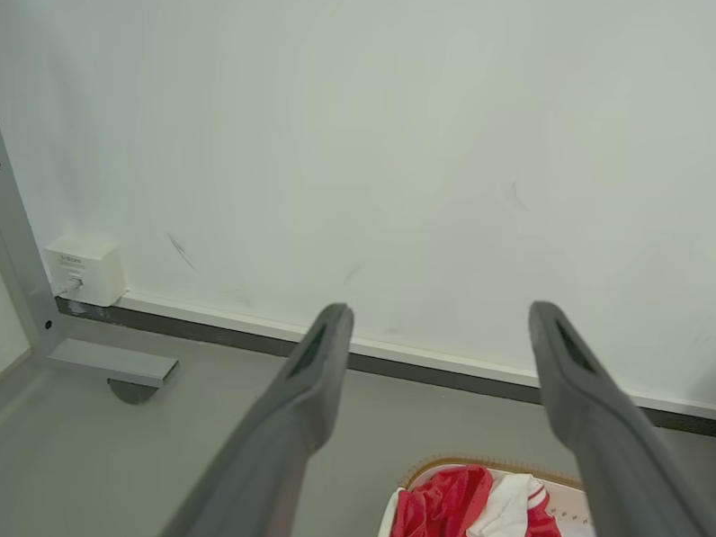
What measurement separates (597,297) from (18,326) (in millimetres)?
801

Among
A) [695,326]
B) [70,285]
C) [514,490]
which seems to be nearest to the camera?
[514,490]

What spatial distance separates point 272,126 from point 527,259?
0.394m

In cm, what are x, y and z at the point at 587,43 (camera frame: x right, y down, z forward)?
(25.8, -25.6, 46.4)

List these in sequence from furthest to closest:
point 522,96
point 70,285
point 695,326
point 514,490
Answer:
point 70,285
point 695,326
point 522,96
point 514,490

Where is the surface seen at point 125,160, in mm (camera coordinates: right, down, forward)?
(-323, -152, 675)

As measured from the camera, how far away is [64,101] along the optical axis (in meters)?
0.647

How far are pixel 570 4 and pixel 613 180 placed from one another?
0.704ft

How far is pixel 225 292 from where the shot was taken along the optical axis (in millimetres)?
761

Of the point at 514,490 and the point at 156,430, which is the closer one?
the point at 514,490

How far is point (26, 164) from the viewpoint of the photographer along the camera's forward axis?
71.3 centimetres

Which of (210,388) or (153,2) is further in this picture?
(210,388)

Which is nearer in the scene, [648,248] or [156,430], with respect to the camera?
[648,248]

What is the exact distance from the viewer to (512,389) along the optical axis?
2.406 feet

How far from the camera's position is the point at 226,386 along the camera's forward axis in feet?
2.419

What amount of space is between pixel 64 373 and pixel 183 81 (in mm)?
481

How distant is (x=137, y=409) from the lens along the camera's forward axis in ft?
2.256

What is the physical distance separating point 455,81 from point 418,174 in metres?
0.125

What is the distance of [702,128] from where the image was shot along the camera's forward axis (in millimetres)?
471

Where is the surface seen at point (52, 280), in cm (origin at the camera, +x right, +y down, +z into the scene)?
(-47.3, 1.9, 75.7)

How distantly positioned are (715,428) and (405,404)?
0.567 meters

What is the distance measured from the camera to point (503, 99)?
515 millimetres

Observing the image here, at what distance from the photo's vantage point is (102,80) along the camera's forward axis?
62.1 cm
